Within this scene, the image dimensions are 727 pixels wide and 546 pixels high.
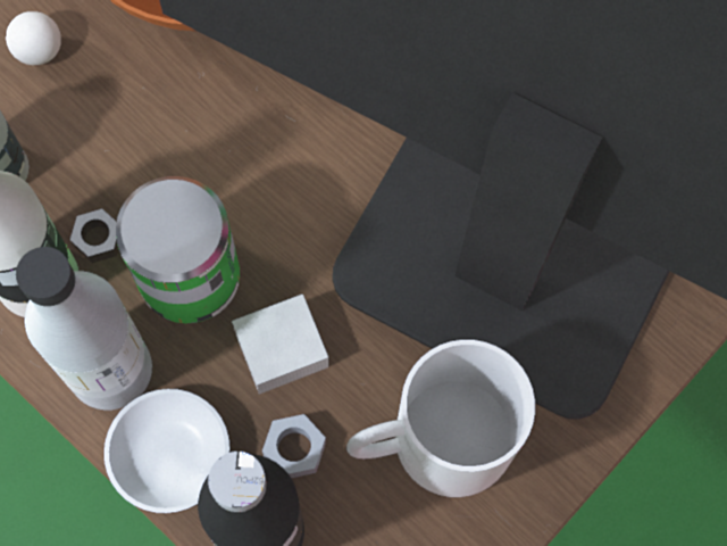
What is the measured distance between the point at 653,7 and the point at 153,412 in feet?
1.651

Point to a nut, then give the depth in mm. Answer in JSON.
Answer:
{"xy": [89, 224], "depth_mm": 1020}

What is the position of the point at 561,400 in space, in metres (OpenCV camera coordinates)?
(0.141, 0.091, 0.985)

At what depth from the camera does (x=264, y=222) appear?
1.033 m

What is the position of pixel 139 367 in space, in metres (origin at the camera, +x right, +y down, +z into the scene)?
(-0.153, 0.065, 0.950)

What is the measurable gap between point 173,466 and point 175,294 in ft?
0.421

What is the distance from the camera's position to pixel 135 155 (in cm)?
104.7

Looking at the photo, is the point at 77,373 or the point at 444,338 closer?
the point at 77,373

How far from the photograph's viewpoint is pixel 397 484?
38.43 inches

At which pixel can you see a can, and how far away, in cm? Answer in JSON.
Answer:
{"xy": [178, 248], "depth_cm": 91.0}

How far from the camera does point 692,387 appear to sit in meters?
1.894

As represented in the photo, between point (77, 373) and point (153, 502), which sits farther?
point (153, 502)

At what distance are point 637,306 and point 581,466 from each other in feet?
0.408

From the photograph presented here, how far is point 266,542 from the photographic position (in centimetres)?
81.7

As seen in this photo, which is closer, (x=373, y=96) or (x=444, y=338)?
(x=373, y=96)

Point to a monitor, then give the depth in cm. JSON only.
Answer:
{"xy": [673, 176], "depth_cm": 75.6}

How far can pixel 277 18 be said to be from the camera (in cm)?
83.6

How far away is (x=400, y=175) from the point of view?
103.5 cm

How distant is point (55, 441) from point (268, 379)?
0.970 metres

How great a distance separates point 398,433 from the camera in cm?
89.2
